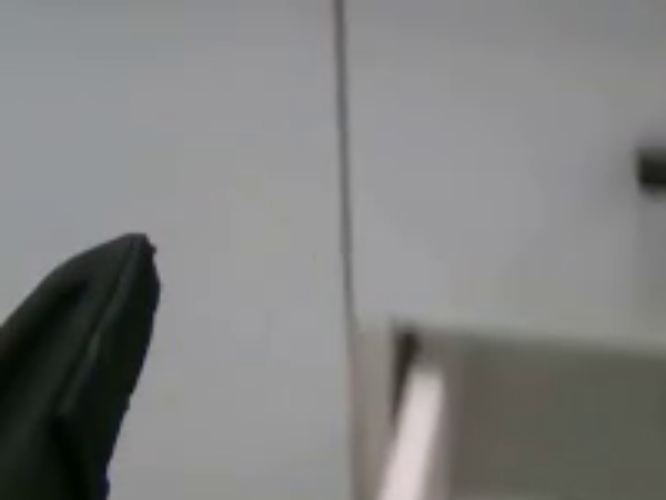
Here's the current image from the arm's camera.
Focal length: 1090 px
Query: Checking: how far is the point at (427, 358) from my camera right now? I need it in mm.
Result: 579
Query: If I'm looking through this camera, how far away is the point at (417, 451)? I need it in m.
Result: 0.532
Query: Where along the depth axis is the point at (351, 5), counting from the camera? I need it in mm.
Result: 469
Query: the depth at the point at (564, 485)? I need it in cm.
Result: 67.0
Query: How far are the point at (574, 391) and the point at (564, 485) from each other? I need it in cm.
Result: 8.2
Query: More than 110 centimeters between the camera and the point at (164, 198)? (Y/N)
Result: N
